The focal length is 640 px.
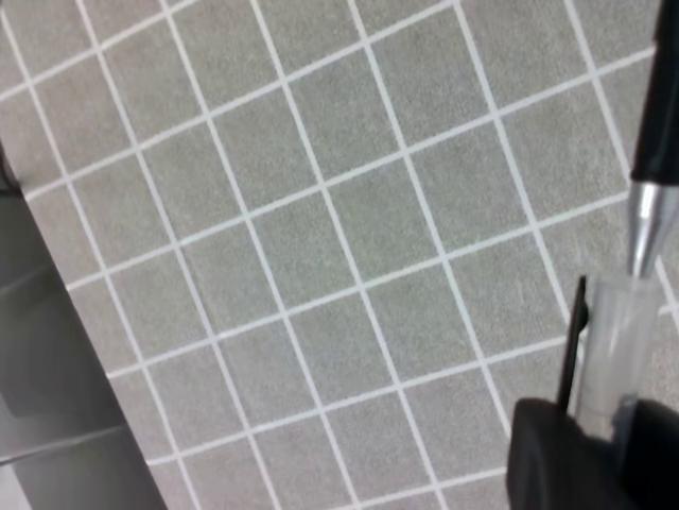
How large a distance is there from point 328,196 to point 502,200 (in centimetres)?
7.4

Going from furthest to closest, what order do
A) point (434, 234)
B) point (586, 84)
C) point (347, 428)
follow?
point (347, 428)
point (434, 234)
point (586, 84)

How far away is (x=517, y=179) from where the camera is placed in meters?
0.264

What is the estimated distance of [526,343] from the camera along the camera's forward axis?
274mm

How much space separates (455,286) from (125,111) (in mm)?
171

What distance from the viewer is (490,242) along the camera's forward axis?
0.271 m

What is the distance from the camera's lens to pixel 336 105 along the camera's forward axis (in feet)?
0.908

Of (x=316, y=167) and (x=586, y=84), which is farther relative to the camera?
(x=316, y=167)

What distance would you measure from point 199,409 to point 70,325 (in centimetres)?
21.5

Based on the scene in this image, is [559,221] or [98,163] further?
[98,163]

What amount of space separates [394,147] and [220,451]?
6.68 inches

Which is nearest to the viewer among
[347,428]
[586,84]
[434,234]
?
[586,84]

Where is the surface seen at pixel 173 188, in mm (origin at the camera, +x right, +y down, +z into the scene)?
(-72, -40, 302)

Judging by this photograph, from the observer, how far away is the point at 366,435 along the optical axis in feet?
0.983

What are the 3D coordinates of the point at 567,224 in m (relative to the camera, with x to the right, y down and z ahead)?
(0.096, -0.020, 0.262)

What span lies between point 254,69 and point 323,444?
0.174m

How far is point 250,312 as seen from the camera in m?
0.303

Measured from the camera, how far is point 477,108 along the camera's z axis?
0.862 ft

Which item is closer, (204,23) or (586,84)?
(586,84)

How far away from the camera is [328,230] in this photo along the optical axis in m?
0.287

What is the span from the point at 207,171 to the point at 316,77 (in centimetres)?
6.6

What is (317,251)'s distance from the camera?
290mm

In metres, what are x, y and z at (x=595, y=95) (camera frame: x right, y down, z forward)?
(0.103, -0.069, 0.251)
